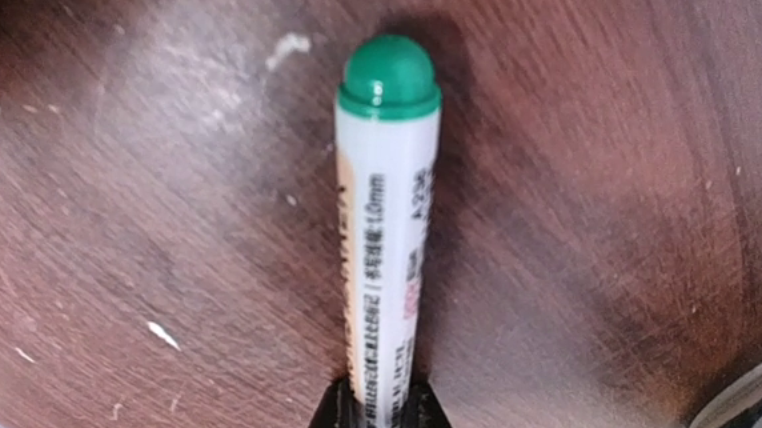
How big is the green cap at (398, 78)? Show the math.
True size ≈ 1.0 cm
Edges: (344, 78), (433, 78)
Apparent size = 433 - 344 = 89 px
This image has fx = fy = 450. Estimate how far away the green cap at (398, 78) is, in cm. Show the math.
Depth = focal length · true size / apparent size = 450 · 1.0 / 89 = 5.1 cm
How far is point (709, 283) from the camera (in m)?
0.074
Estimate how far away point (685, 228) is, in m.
0.067
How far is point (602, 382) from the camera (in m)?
0.091
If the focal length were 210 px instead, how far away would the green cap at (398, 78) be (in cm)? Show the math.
Depth = focal length · true size / apparent size = 210 · 1.0 / 89 = 2.4 cm
